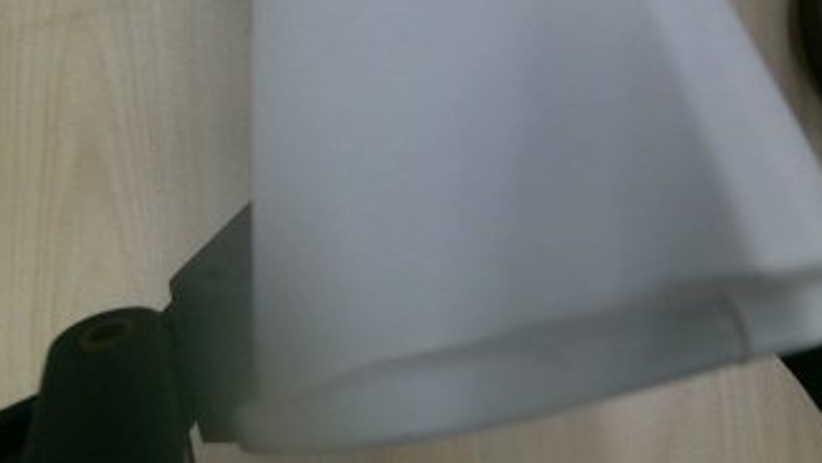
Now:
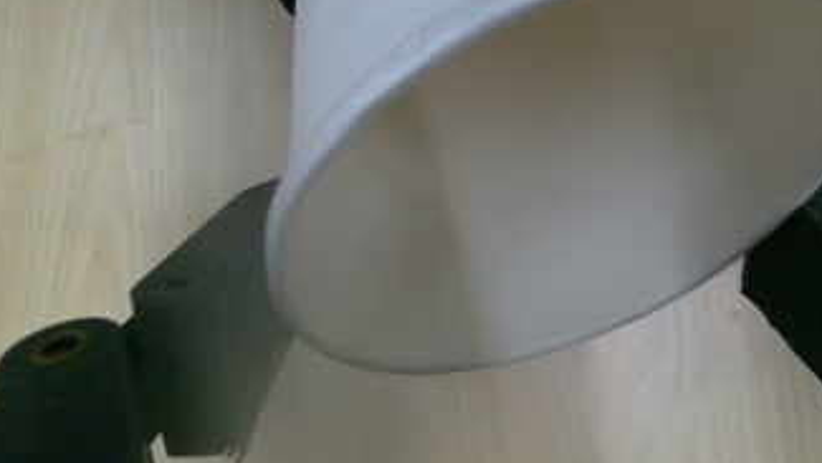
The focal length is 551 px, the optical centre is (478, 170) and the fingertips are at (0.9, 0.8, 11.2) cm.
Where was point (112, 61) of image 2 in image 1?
out of view
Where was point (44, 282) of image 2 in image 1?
[30, 181]
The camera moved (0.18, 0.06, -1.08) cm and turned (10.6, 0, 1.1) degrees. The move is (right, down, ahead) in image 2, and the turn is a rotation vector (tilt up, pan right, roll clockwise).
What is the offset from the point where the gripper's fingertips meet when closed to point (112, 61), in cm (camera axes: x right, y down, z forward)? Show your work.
In image 1: out of view, so can't triangulate
Estimated depth ≈ 19.5 cm
Right of the camera ≈ -13.1 cm
Down from the camera ≈ -3.9 cm
Offset = (right, down, depth) - fingertips = (-13.1, -3.9, 19.5) - (0.9, 0.8, 11.2) = (-14.0, -4.7, 8.3) cm
Would the fingertips close on that exact spot? no
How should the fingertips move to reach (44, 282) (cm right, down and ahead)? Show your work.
In image 1: (30, 181)
Lens distortion: small
Without the rotation = (30, 181) rotated by (-10.6, 0, -1.1) degrees = (21, 293)
Shift in x = 21 - 44 = -23 px
Pixels from centre = 21 - 478 = -457 px
Depth = (focal length * move right - pixels from centre * move ahead) / shift = (551 * 0.18 - (-457) * (-1.08)) / (-23) = (99.18 - 493.56) / (-23) = -394.38 / (-23) = 17.1 cm
Right of the camera ≈ -13.6 cm
Down from the camera ≈ 3.5 cm
Offset = (right, down, depth) - fingertips = (-13.6, 3.5, 17.1) - (0.9, 0.8, 11.2) = (-14.5, 2.7, 5.9) cm
Would the fingertips close on that exact spot? no
